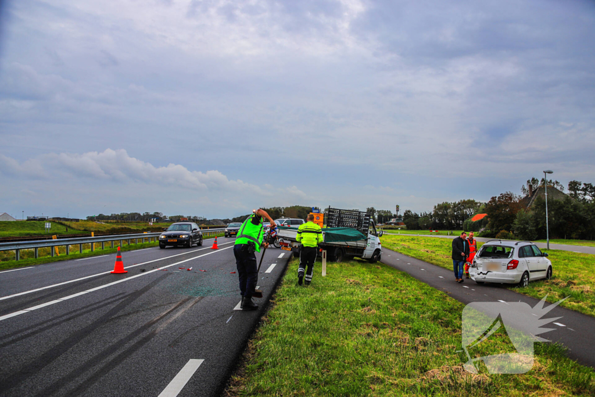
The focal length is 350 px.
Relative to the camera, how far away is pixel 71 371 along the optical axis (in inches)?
154

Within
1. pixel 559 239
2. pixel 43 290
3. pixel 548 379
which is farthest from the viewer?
pixel 559 239

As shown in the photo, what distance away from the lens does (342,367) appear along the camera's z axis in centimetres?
425

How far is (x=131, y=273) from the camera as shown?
1123cm

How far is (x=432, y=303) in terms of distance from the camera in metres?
8.49

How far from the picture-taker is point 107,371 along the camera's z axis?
393 cm

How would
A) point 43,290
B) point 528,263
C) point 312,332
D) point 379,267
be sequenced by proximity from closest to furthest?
1. point 312,332
2. point 43,290
3. point 528,263
4. point 379,267

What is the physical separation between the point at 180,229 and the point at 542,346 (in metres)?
22.1

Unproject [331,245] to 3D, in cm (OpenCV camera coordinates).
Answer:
(163, 226, 1673)

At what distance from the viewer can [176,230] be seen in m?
23.8

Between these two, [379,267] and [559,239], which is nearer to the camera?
[379,267]

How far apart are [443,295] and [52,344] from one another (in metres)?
9.18

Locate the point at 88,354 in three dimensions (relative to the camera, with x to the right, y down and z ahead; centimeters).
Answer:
(-267, 199, 445)

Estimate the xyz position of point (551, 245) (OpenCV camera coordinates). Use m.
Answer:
(25.06, 4.59, 34.44)

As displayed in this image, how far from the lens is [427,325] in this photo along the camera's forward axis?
20.7 feet

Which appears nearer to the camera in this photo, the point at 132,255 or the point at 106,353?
the point at 106,353

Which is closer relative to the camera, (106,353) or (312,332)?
(106,353)

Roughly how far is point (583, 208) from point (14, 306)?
6061cm

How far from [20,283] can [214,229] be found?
135 ft

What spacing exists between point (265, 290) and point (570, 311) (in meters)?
7.85

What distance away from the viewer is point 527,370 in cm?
454

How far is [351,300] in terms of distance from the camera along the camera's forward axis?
8.02m

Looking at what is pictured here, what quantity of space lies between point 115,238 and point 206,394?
23348 millimetres
